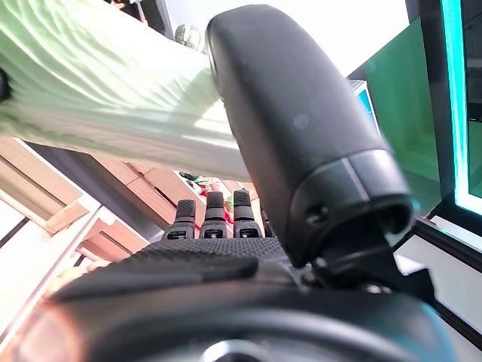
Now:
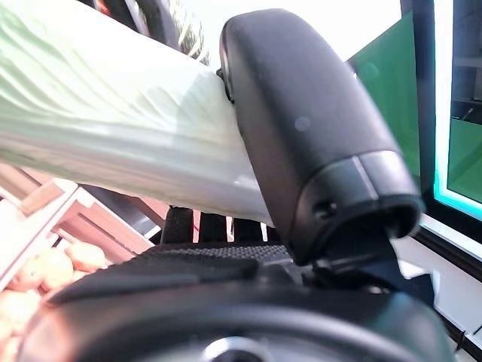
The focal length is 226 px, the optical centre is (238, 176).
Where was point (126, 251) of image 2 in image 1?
hidden
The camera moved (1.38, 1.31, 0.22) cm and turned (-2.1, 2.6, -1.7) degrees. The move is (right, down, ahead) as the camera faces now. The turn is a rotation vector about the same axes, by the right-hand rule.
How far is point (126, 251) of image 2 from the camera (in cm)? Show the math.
Match in image 1: hidden, so can't triangulate
Depth ~ 51.0 cm
